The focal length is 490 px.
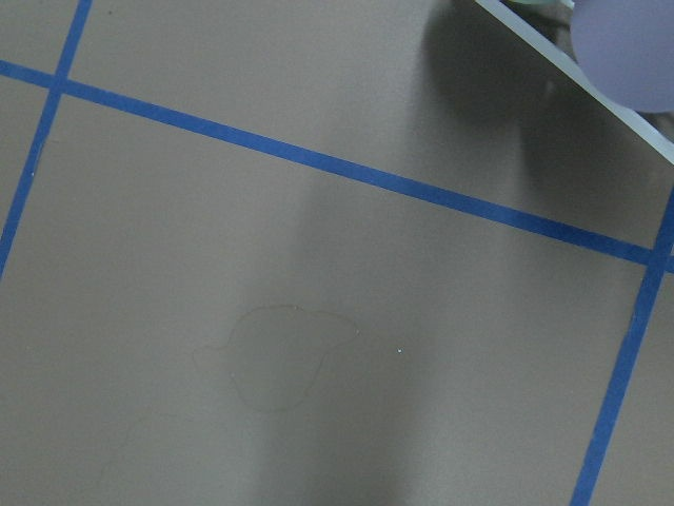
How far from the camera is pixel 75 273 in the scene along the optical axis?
0.329 metres

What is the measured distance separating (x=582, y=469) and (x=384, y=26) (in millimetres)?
293

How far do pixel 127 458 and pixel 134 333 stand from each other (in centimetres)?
8.2

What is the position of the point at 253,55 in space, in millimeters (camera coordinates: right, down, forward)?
(-55, -128, 317)

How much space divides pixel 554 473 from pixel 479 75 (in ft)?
0.795

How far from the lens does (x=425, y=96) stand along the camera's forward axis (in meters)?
0.302

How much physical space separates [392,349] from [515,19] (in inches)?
8.26

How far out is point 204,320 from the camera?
0.316 metres

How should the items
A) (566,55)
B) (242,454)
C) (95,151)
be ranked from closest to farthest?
(566,55) → (242,454) → (95,151)

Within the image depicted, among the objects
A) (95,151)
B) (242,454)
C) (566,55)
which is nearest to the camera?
(566,55)

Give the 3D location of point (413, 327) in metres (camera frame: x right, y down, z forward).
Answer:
(0.047, 0.047, 0.298)

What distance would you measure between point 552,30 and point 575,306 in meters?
0.165

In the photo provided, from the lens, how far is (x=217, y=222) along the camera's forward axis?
31.7 cm

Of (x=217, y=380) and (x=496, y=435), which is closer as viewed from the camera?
(x=496, y=435)

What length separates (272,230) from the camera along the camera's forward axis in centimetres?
31.2

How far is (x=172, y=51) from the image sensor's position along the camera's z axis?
0.325 meters

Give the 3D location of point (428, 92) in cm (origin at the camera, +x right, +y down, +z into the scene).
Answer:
(5.6, -9.9, 30.1)

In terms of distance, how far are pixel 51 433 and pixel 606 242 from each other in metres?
0.376

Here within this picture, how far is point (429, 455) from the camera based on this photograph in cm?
29.5

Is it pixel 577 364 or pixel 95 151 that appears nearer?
pixel 577 364

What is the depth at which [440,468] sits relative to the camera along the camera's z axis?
29.3 cm

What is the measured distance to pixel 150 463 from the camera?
318 mm

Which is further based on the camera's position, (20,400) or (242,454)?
(20,400)
